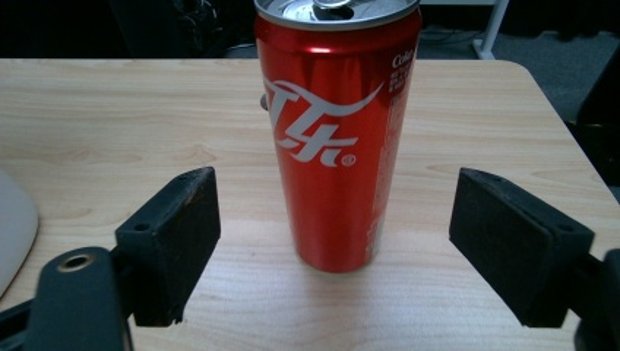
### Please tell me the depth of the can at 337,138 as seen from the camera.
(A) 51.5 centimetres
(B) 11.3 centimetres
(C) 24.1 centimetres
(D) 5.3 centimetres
B

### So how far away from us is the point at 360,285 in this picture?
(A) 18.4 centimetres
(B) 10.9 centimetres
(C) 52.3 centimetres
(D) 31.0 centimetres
A

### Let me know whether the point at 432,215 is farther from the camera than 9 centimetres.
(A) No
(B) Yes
B

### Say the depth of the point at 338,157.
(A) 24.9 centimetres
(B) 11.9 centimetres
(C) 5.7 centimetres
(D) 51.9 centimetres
B

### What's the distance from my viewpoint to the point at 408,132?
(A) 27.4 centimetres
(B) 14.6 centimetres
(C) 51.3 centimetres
A

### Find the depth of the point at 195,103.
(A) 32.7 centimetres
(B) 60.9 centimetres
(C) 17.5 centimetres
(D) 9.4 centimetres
A

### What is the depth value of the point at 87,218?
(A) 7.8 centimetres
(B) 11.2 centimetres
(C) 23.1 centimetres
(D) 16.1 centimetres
C

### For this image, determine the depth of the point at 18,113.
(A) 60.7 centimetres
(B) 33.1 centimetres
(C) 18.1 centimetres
B

